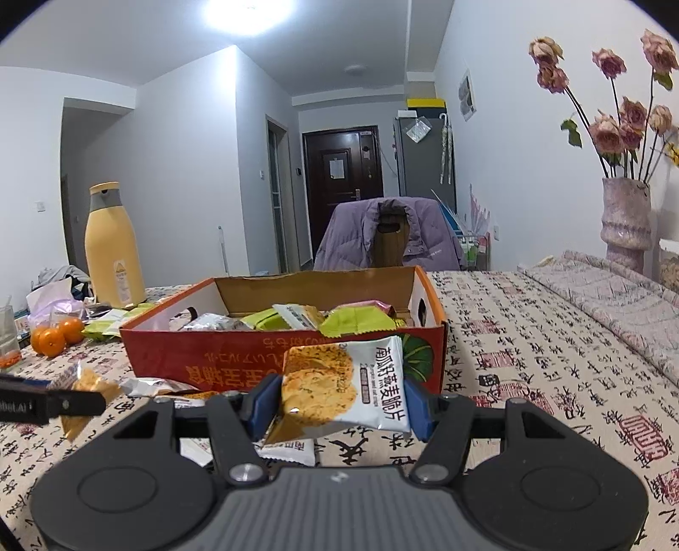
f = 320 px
Input: what is distance between the point at <285, 301> and the point at <127, 166>
In m, please.
Output: 3.53
Input: Which is nearer in depth, the point at <127, 166> or the point at <382, 417>?
Output: point at <382, 417>
Input: How far apart are the point at <400, 129> and the point at <224, 237> in real space, point to point, in m?
Output: 2.02
Input: Estimate depth: the point at <400, 129>. In m, please.
Output: 2.73
